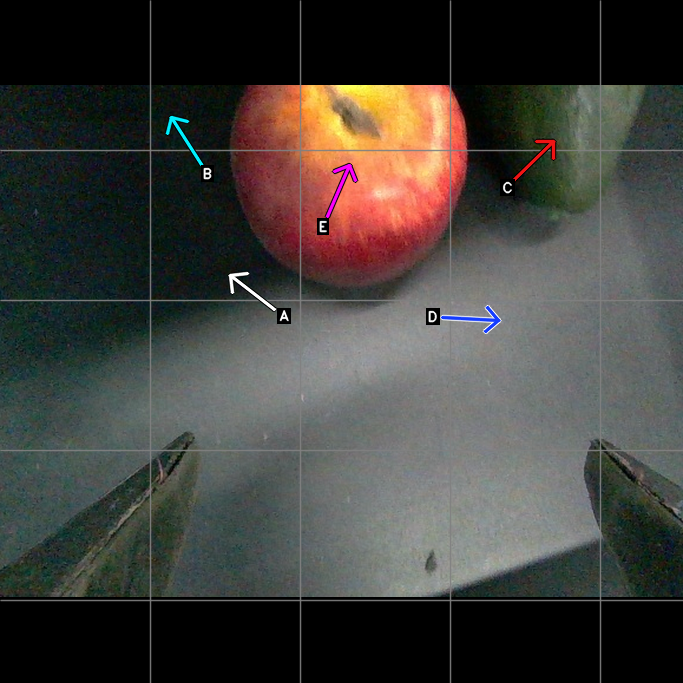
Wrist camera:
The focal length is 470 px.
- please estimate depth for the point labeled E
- Approx. 0.124 m
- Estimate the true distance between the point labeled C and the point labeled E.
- Approx. 0.078 m
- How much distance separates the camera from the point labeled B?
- Approx. 0.197 m
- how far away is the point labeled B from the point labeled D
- Approx. 0.161 m
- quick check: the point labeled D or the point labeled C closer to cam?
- The point labeled C
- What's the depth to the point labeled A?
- Approx. 0.194 m
